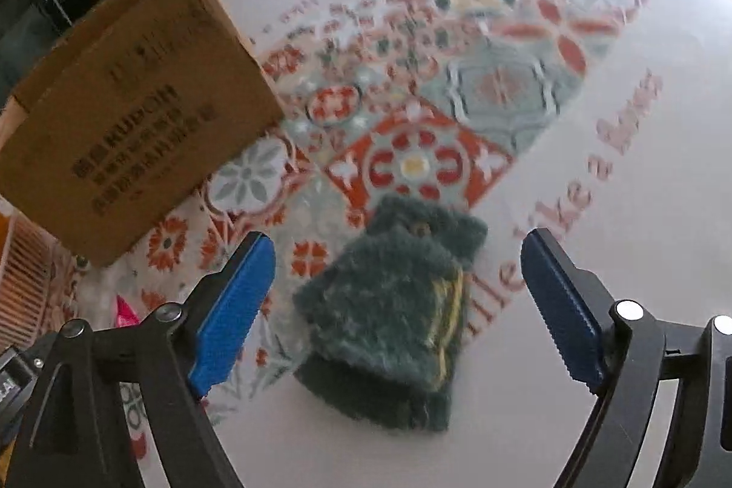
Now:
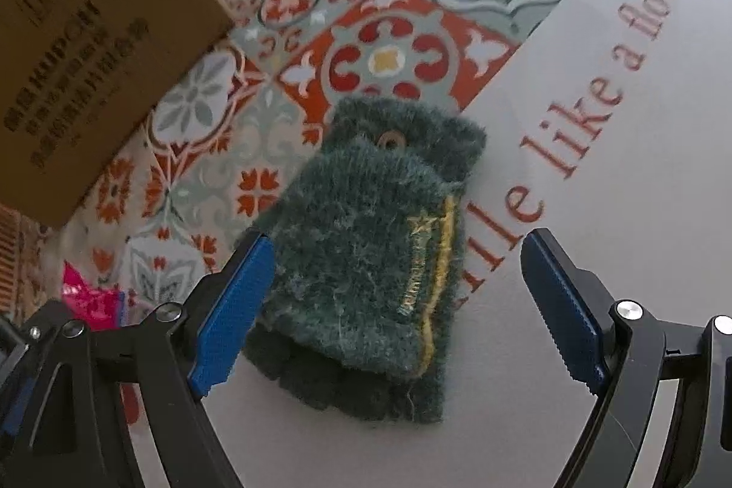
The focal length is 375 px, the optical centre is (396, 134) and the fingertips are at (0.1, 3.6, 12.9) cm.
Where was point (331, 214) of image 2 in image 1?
[377, 279]
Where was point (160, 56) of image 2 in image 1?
[221, 136]
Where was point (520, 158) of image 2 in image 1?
[511, 245]
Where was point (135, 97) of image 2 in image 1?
[196, 168]
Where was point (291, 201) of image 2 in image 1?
[345, 269]
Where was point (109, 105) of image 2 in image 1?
[172, 171]
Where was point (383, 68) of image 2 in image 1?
[412, 171]
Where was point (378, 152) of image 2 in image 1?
[411, 237]
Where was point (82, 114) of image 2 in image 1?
[147, 174]
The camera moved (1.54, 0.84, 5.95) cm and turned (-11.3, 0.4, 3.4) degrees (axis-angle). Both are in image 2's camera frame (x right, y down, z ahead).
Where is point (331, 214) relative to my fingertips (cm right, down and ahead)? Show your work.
In image 1: (377, 279)
Lens distortion: small
With the camera's turn undone = (377, 279) rotated by (11.3, -0.4, -3.4) degrees = (382, 200)
Disparity in x = 382 - 331 = 51 px
Pixels from centre = 382 - 396 = -14 px
Depth = (focal length * move right - pixels from centre * move ahead) / disparity = (375 * 1.54 - (-14) * 5.95) / 51 = (577.5 - (-83.3)) / 51 = 660.8 / 51 = 13.0 cm
Right of the camera = (x - centre x) * depth / focal length = (331 - 396) * 13.0 / 375 = -2.3 cm
Down from the camera = (y - centre y) * depth / focal length = (214 - 134) * 13.0 / 375 = 2.8 cm
From the fingertips = (right, down, depth) - fingertips = (-2.3, 2.8, 13.0) - (0.1, 3.6, 12.9) = (-2.4, -0.8, 0.1) cm
Between the fingers? maybe
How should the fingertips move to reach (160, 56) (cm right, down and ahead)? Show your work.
In image 1: (221, 136)
Lens distortion: too large to triangulate
Depth by eye ~ 20.8 cm
Right of the camera ~ -15.7 cm
Down from the camera ~ -5.2 cm
From the fingertips = (right, down, depth) - fingertips = (-15.7, -5.2, 20.8) - (0.1, 3.6, 12.9) = (-15.8, -8.8, 7.9) cm
Between the fingers? no
